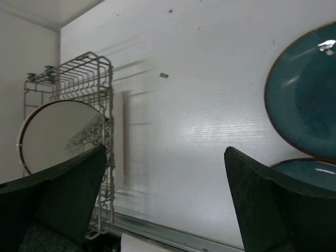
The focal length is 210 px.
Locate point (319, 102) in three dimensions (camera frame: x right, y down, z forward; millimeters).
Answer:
(243, -36, 337)

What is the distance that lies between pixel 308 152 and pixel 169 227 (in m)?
0.364

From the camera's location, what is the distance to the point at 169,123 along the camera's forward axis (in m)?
0.524

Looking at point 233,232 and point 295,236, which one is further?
point 233,232

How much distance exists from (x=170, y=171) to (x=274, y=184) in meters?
0.451

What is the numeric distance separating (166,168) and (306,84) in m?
0.351

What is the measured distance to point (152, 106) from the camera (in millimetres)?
560

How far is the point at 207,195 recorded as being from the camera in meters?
0.458

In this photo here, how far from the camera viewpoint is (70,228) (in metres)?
0.098

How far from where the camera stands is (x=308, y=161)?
1.089ft

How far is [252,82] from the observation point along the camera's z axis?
0.409 meters

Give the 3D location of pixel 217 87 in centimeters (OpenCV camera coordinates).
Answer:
(9.8, -8.0, 45.3)

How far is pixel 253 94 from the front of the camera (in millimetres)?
408

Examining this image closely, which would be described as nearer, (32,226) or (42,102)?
(32,226)

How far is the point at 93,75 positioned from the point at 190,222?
507 mm

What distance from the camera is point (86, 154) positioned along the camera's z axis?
0.122m

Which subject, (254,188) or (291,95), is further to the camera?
(291,95)

